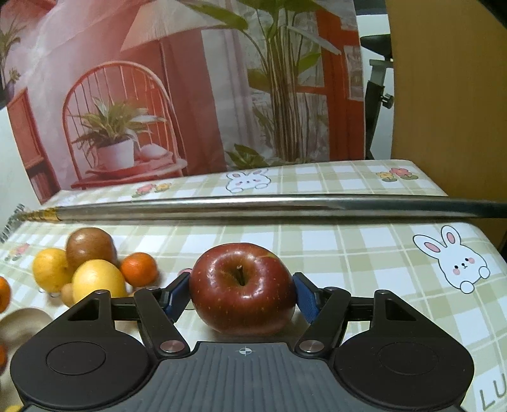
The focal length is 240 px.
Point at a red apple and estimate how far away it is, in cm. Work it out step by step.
Pixel: (241, 288)
Edge pixels: (189, 289), (295, 289)
Size in the image = 295 - 189 = 106 px
True size ≈ 5.7 cm
Distance from the camera = focal length × true size / size in the image = 240 × 5.7 / 106 = 12.9 cm
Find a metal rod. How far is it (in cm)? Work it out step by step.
Pixel: (277, 206)
Edge pixels: (261, 196), (262, 217)
Size in the image = √((262 - 261)² + (217 - 196)²) = 21 px
True size ≈ 2.5 cm
Distance from the camera = focal length × true size / size in the image = 240 × 2.5 / 21 = 28.6 cm
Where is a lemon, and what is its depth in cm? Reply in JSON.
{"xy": [51, 272], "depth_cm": 20.0}
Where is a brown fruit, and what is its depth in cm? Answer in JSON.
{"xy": [88, 243], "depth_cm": 20.6}
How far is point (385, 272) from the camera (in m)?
0.188
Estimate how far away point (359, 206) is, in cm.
24.3
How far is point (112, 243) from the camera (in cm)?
22.8
